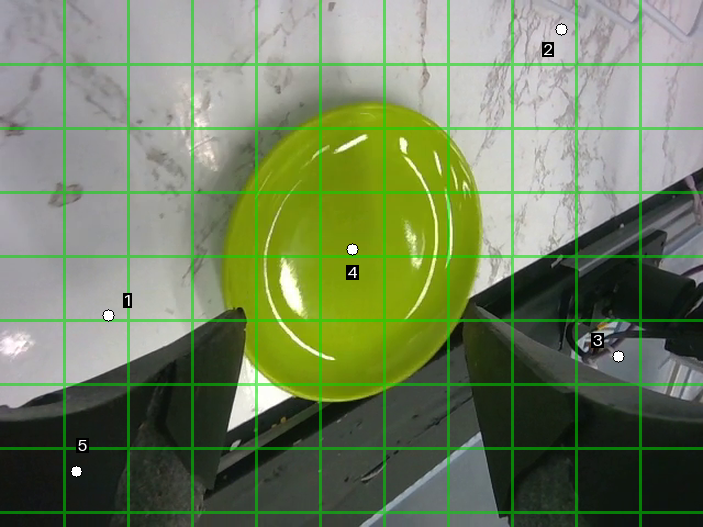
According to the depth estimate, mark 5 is 61 mm from the camera.
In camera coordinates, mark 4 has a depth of 226 mm.
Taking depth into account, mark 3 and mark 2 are 443 mm apart.
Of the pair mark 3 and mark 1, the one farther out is mark 3.
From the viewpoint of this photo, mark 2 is 274 mm away.
